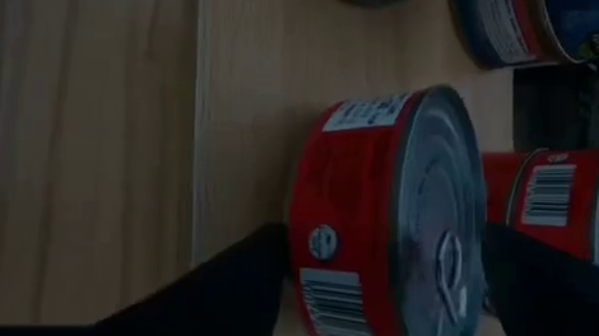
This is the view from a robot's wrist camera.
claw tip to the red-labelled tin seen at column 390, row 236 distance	13 mm
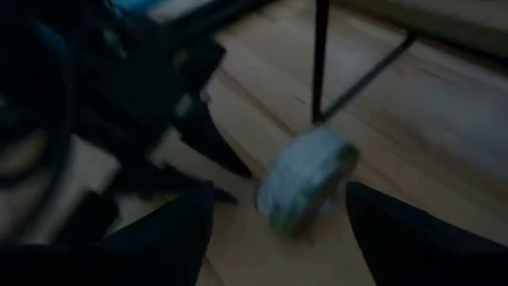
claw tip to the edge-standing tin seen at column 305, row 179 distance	73 mm
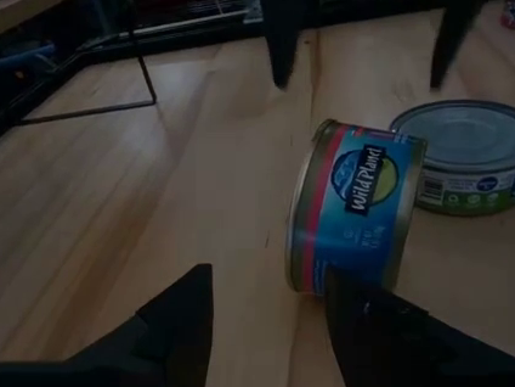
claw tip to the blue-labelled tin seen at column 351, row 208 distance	59 mm
